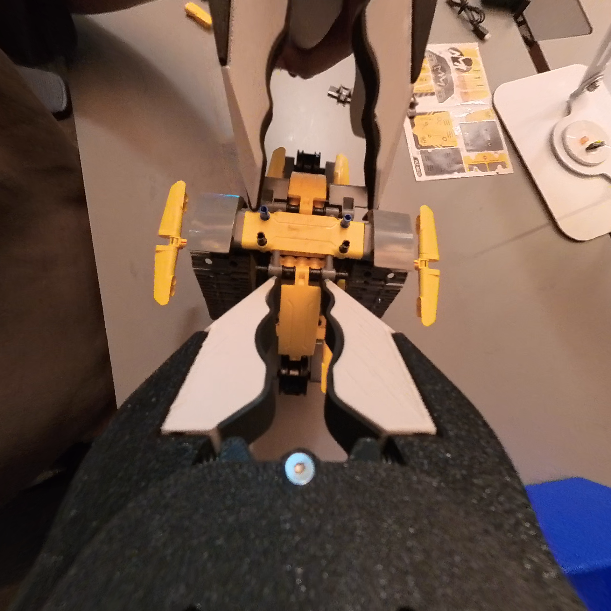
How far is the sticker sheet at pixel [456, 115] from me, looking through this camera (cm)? 32.4
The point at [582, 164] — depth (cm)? 31.8
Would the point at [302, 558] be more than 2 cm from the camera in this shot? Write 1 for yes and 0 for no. 1
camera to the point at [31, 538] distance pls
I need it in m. 0.280
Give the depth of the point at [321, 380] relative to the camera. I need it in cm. 18.4
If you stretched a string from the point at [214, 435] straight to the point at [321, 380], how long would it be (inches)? 5.1
